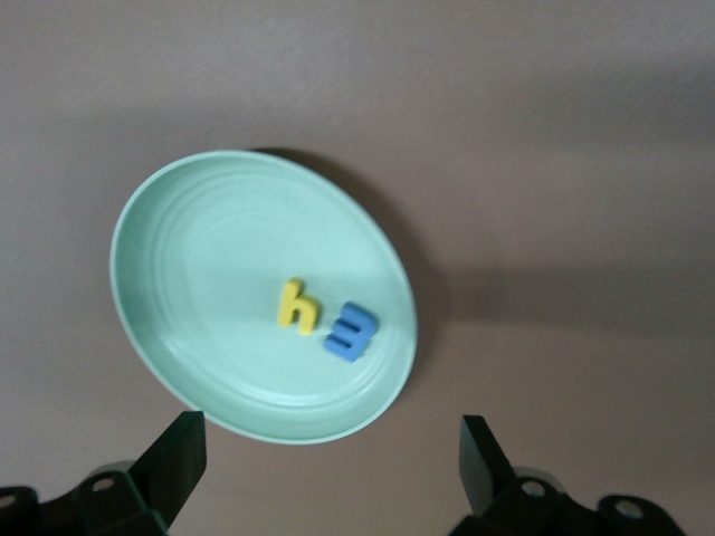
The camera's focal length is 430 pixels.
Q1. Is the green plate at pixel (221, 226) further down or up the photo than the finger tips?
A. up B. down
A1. A.

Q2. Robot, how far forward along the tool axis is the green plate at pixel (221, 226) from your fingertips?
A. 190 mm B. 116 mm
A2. B.

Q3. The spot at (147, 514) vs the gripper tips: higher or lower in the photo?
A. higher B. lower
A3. B.

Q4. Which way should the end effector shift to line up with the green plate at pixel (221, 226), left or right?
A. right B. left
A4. B.

